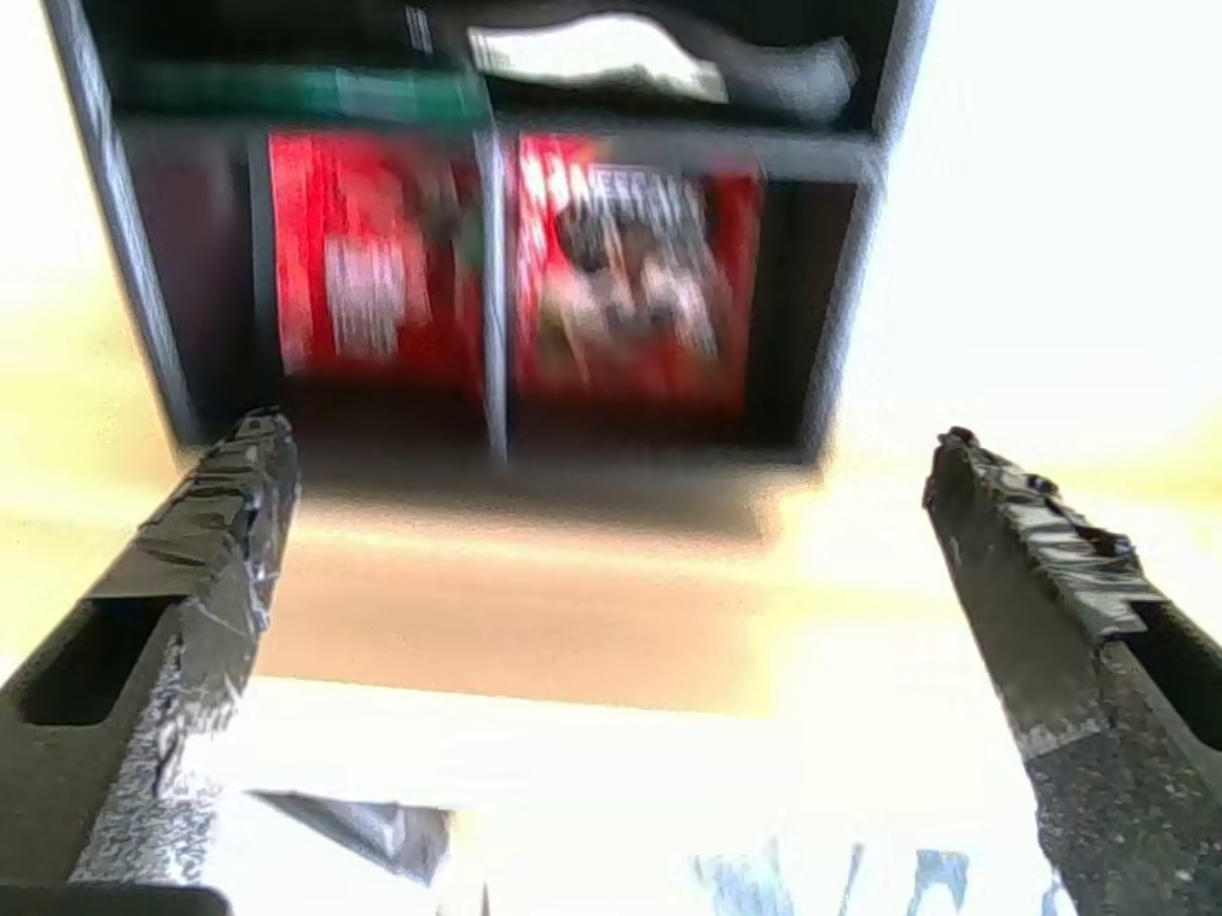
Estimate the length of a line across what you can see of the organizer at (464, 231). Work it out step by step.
Actual span ≈ 16.7 cm
Endpoints: (108, 231), (868, 231)
Apparent span = 868 − 108 = 760 px
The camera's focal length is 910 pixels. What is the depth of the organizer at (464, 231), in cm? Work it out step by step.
Depth = focal length × actual span ÷ apparent span = 910 × 16.7 ÷ 760 = 20.0 cm
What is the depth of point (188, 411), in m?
0.231
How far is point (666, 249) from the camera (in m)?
0.237
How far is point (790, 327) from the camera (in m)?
0.227
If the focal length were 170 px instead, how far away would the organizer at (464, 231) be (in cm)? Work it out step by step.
Depth = focal length × actual span ÷ apparent span = 170 × 16.7 ÷ 760 = 3.7 cm
